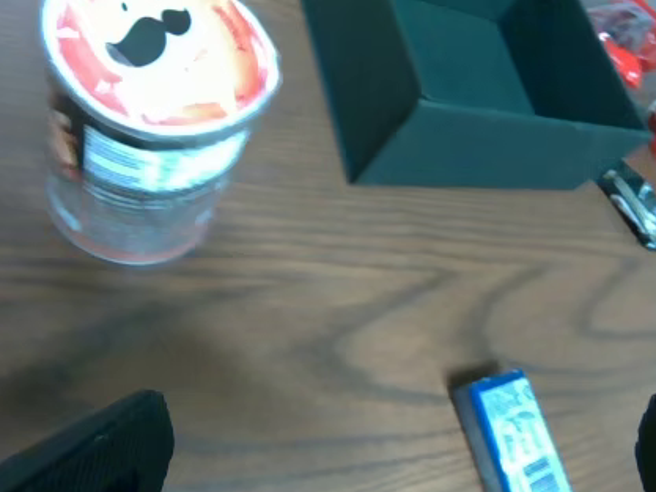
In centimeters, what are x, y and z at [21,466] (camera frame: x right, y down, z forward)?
(-3.9, 2.8, 7.2)

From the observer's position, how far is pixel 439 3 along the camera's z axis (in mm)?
416

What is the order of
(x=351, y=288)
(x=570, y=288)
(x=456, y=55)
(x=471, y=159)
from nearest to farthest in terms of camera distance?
1. (x=351, y=288)
2. (x=471, y=159)
3. (x=570, y=288)
4. (x=456, y=55)

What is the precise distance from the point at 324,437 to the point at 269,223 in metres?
0.11

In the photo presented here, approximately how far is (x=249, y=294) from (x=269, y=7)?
0.20 meters

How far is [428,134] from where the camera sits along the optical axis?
262 mm

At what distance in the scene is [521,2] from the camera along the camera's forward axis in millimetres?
413

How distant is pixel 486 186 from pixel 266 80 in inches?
8.47

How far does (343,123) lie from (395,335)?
0.425 feet

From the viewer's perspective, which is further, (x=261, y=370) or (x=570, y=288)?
(x=570, y=288)

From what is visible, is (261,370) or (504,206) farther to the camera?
(504,206)

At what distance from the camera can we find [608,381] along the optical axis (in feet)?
1.04

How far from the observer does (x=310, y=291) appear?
0.859 ft

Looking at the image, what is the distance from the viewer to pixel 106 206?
192 mm

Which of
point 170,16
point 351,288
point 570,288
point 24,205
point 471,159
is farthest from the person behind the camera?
point 570,288

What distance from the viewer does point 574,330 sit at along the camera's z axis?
325 millimetres

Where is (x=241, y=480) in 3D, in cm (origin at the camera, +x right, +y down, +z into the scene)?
(-3.4, 9.5, 21.4)

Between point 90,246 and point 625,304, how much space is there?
1.148 feet

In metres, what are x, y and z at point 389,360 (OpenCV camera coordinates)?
(0.032, 0.059, 0.263)

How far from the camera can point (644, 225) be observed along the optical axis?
0.39 metres

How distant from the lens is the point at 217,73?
17.8cm

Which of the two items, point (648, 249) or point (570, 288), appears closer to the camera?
point (570, 288)

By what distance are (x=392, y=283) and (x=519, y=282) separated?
9.8cm
